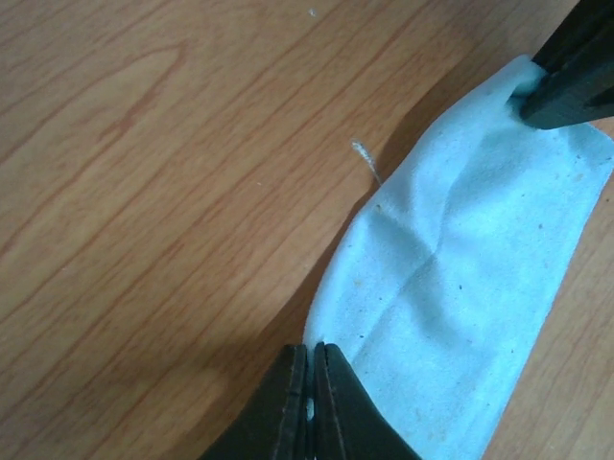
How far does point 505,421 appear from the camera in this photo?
0.371ft

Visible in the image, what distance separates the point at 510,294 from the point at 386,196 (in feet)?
0.162

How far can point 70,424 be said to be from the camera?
0.085m

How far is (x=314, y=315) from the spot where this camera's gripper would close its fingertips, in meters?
0.013

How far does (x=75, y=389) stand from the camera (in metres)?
0.085

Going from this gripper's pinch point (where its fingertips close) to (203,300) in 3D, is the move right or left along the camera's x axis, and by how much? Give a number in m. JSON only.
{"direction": "left", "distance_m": 0.026}

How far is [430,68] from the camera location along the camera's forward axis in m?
0.113

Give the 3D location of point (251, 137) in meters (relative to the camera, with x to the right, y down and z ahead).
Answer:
(-0.014, -0.025, 0.098)

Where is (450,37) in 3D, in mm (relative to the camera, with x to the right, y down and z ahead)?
(45, -60, 115)

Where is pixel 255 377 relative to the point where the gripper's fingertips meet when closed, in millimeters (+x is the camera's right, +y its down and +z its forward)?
(-14, 2, 1)

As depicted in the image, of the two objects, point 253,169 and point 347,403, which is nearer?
point 347,403

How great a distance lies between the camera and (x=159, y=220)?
92mm

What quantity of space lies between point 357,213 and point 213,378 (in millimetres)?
57

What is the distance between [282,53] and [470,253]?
0.077 metres

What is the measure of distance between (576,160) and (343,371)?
0.106 metres

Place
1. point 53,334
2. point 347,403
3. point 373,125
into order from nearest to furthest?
point 347,403 < point 53,334 < point 373,125

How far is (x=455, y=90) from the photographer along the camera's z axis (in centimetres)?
11.5

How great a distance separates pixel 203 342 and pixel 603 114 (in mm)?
124

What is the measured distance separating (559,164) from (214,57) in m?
0.110

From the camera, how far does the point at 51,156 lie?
0.283 ft

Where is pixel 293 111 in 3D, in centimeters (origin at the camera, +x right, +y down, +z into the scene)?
(-0.3, -3.2, 10.2)

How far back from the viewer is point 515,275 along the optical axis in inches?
4.43

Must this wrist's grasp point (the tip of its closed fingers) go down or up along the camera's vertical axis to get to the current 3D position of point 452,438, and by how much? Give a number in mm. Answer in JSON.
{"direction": "down", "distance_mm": 24}

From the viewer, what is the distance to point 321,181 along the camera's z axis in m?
0.103

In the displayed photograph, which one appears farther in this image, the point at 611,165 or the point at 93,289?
the point at 611,165

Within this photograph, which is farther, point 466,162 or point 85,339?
point 466,162

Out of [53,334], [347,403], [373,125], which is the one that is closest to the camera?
[347,403]
